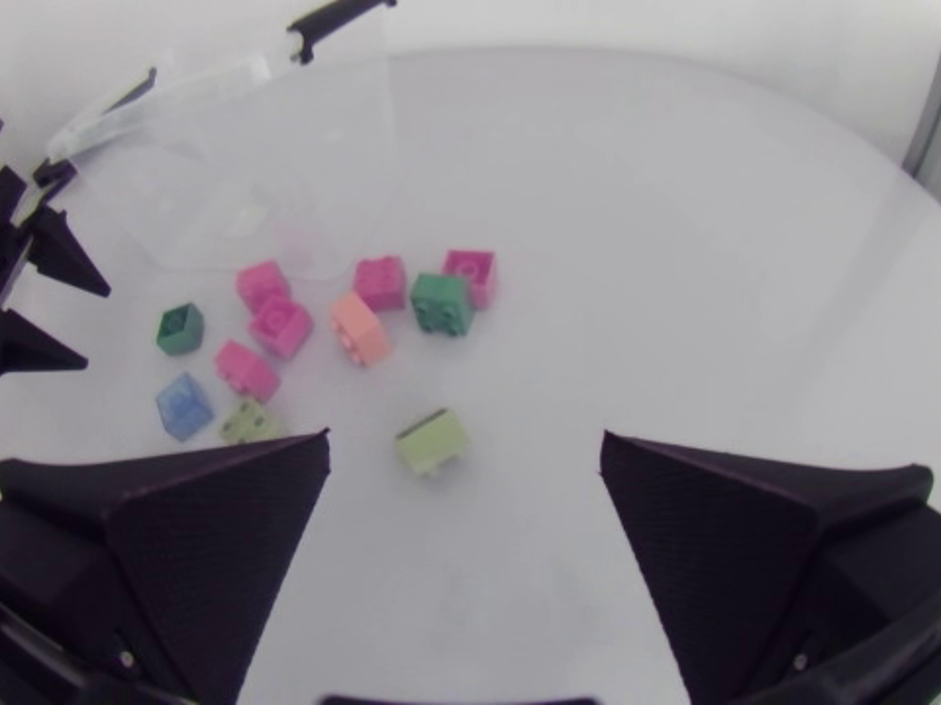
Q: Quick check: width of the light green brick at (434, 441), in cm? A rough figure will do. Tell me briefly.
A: The width of the light green brick at (434, 441) is 3 cm.
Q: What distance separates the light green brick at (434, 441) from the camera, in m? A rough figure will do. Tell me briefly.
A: The range from the camera to the light green brick at (434, 441) is 0.20 m.
